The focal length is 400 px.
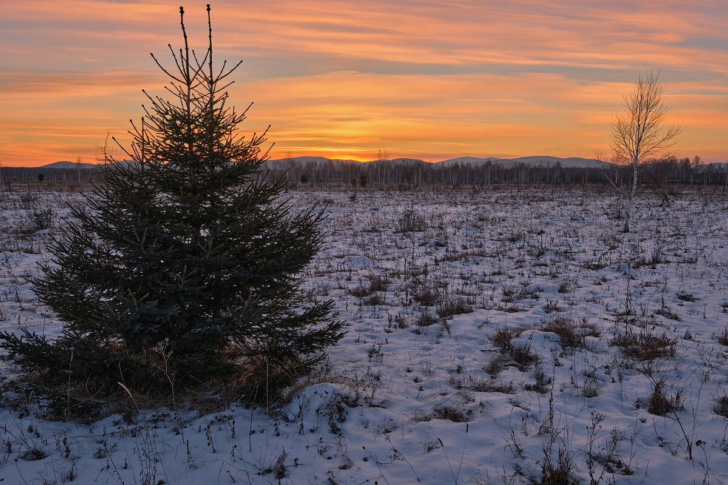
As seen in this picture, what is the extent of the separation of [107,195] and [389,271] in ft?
25.1

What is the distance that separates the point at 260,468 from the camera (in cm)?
352

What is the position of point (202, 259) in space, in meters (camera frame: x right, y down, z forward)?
(-1.70, 0.18, 4.21)

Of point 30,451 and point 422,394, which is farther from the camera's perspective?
point 422,394

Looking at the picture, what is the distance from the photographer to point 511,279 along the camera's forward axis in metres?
10.0

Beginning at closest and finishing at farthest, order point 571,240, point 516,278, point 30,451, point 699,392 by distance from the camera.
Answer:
point 30,451, point 699,392, point 516,278, point 571,240

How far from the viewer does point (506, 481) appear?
329 centimetres

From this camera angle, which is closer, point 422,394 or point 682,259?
point 422,394

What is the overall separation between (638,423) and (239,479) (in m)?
3.92

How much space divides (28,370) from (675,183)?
7569 cm

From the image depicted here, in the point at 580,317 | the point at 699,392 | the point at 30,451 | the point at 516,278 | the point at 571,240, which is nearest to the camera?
the point at 30,451

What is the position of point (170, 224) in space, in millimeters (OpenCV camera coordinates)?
(-2106, -202, 4363)

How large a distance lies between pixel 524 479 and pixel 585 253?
11171 mm

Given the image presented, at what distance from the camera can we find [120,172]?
4.28m

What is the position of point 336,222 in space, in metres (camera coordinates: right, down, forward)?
(-1.40, -1.00, 20.30)

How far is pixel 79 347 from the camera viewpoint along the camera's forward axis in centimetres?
404

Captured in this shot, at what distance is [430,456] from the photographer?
3.66 metres

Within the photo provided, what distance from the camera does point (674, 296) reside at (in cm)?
840

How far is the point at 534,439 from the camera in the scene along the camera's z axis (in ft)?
12.6

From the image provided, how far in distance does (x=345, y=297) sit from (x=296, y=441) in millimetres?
4961

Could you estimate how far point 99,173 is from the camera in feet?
16.4

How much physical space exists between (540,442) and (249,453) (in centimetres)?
272

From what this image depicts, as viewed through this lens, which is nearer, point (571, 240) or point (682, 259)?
point (682, 259)
